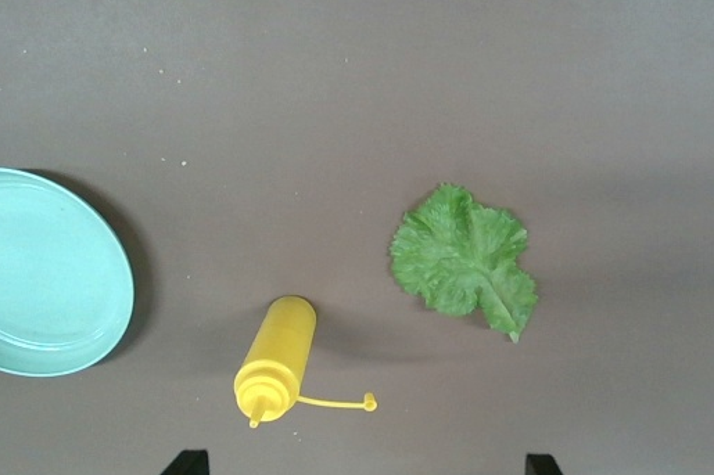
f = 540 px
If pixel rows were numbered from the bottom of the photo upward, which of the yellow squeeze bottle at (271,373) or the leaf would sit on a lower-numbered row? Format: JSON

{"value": "the yellow squeeze bottle"}

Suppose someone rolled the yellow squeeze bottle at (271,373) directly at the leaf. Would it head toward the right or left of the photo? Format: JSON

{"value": "right"}

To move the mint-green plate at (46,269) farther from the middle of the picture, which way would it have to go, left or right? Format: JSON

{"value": "left"}

